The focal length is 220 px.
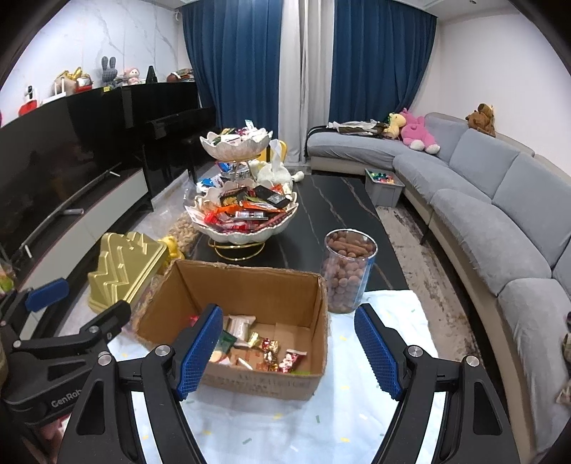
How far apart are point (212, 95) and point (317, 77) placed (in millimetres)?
1223

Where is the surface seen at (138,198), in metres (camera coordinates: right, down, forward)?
(-1.135, -0.352, 1.352)

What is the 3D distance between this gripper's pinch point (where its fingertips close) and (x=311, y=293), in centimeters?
19.9

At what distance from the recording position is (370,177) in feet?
5.152

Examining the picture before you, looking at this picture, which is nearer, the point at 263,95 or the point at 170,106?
the point at 170,106

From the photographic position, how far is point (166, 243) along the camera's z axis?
46.6cm

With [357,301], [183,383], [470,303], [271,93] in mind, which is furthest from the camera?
[271,93]

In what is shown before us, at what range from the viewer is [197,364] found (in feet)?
0.292

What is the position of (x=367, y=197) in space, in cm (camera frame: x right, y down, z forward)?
(32.2, -19.5, 84.4)

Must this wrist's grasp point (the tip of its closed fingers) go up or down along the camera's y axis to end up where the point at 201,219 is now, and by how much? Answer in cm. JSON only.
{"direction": "up", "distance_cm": 9.9}

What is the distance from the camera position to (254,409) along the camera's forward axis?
268mm

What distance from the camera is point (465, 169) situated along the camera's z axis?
4.197 feet

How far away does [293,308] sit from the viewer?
35.2 centimetres

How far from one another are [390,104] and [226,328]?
107.40 inches

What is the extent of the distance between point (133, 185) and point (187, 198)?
1.106 m

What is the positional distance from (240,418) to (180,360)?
27.7 centimetres

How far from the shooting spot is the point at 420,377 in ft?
0.218

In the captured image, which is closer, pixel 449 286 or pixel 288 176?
pixel 288 176

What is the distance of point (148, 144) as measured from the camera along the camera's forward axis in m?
1.304

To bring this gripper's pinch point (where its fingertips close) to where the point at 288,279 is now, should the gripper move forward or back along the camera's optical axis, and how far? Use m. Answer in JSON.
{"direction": "forward", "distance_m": 0.181}

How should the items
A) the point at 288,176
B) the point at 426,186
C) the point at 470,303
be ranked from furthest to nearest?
the point at 426,186
the point at 470,303
the point at 288,176

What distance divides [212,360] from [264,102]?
249.4cm

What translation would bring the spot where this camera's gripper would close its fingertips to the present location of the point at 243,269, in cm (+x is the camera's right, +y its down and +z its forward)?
(-6.5, -0.3, 18.0)

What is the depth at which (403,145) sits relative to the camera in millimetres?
1781

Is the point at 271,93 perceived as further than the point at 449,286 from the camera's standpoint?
Yes

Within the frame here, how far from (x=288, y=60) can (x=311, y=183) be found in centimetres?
190.5

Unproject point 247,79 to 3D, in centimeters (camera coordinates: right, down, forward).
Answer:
(-45.3, -183.9, 189.6)
